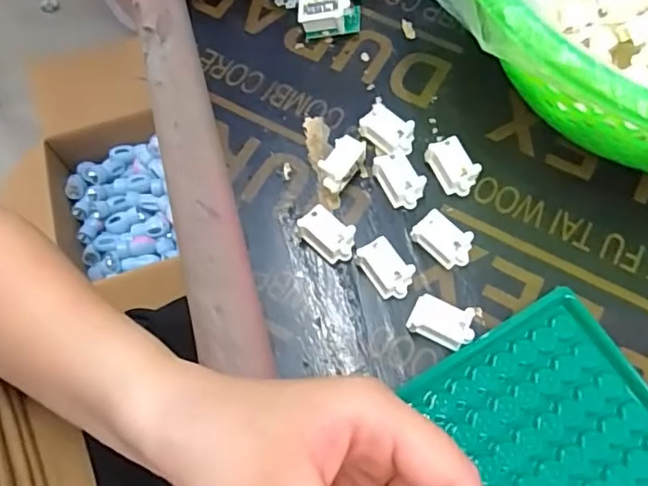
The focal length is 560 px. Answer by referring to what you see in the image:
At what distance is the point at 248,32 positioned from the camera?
343mm

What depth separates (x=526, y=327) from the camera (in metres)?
0.260

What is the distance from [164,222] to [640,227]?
814mm

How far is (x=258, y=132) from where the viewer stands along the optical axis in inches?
12.31

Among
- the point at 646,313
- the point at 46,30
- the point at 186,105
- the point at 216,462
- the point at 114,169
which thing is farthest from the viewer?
the point at 46,30

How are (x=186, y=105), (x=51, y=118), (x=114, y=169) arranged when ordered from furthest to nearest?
1. (x=51, y=118)
2. (x=114, y=169)
3. (x=186, y=105)

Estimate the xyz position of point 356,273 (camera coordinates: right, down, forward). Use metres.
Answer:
(0.016, 0.015, 0.280)

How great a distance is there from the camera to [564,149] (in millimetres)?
299

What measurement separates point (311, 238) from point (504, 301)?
98 mm

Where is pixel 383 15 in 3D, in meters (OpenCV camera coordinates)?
(0.037, -0.139, 0.341)

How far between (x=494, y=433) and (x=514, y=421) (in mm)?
11

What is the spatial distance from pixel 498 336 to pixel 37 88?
120.1 centimetres

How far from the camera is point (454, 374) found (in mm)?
253

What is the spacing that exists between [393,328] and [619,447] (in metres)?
0.109

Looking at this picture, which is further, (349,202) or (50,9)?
(50,9)

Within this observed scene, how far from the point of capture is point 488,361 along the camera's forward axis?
25.5cm

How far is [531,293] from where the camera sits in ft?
0.889

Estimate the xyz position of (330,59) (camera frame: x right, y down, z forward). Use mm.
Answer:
(4, -109, 330)

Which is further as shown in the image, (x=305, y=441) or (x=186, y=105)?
(x=186, y=105)

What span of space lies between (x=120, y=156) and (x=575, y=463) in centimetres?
94.9

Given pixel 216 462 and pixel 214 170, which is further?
pixel 214 170

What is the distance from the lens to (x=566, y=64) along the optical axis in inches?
8.08

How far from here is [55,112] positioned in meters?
1.201
